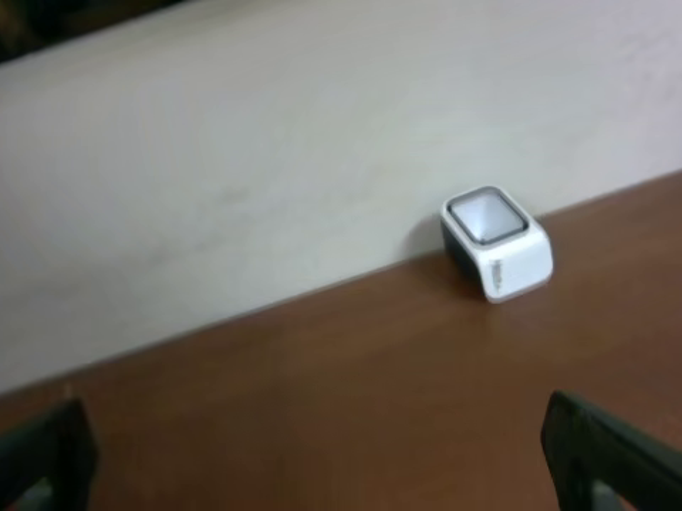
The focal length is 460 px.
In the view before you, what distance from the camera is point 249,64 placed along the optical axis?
512mm

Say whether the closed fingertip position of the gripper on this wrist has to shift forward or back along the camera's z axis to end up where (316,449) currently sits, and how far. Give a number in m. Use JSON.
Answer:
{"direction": "forward", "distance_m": 0.351}

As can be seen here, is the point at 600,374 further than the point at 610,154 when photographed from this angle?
No

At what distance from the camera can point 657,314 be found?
0.482 meters

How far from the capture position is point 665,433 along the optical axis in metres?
0.380

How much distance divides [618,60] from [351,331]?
47.8 cm

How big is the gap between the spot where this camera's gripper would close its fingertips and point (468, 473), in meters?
0.350

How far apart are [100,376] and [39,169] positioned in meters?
0.291

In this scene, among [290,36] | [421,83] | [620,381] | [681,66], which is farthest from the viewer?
[681,66]

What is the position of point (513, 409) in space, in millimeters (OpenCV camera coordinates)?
(159, 142, 431)

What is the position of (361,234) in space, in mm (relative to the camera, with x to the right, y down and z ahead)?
(27, -29, 642)

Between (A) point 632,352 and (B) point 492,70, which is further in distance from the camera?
(B) point 492,70

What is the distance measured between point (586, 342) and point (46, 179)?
2.054ft

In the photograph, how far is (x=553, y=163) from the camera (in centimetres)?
64.5

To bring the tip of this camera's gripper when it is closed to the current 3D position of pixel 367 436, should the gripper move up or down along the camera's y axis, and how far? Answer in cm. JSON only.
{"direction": "down", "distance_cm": 14.1}

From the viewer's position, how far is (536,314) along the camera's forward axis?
0.524m

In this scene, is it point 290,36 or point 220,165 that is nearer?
point 290,36

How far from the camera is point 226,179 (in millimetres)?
570

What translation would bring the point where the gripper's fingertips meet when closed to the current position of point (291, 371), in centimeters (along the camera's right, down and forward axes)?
(-5.3, 10.3, 45.0)

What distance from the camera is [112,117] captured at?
51.1 cm

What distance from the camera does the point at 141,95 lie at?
506 mm

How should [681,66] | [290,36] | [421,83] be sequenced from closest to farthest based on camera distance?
[290,36]
[421,83]
[681,66]

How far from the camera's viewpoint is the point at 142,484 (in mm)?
459

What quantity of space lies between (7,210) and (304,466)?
0.460 metres

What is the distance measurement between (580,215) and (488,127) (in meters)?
0.192

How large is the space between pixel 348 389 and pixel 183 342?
272mm

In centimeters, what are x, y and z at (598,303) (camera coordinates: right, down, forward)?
(28.1, 5.2, 51.5)
